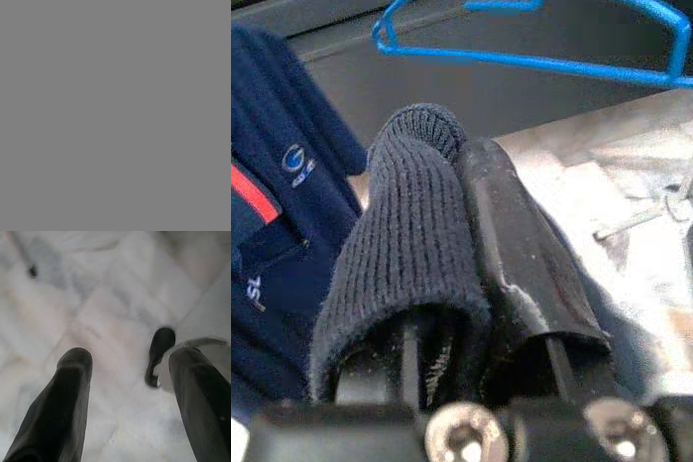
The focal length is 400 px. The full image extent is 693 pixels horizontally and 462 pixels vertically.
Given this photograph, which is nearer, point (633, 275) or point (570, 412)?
point (570, 412)

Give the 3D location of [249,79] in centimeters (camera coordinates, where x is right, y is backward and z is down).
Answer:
(-21.6, -39.4, -15.4)

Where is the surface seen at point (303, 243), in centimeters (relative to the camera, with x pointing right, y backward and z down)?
(-18.1, -45.3, 1.4)

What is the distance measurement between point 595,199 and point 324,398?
1046mm

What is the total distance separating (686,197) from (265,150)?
62.8cm

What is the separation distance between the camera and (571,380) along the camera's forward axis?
0.236 feet

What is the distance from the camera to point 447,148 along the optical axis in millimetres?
92

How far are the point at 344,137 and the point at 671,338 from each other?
0.780 m

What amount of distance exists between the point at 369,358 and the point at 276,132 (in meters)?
0.413

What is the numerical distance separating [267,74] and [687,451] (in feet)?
1.547

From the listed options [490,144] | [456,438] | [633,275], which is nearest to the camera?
[456,438]

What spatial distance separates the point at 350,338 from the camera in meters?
0.073

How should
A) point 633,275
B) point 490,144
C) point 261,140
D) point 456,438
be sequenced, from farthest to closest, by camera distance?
point 633,275, point 261,140, point 490,144, point 456,438

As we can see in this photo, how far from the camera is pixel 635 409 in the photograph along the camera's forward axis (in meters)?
0.063

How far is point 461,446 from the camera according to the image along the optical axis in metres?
0.057

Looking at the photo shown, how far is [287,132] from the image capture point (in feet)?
1.421

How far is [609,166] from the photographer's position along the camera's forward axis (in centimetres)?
103.9

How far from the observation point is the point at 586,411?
0.207 feet

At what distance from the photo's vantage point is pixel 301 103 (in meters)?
0.464

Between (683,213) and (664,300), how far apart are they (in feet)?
1.074

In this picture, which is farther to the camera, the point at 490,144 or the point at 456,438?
the point at 490,144

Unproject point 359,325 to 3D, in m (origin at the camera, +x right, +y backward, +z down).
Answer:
(-0.019, -0.073, 0.017)
